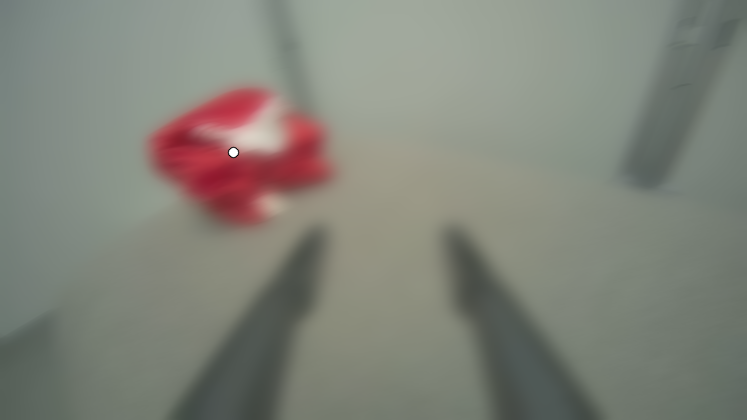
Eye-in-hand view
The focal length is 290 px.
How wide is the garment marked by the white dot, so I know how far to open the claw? roughly 17.5 cm
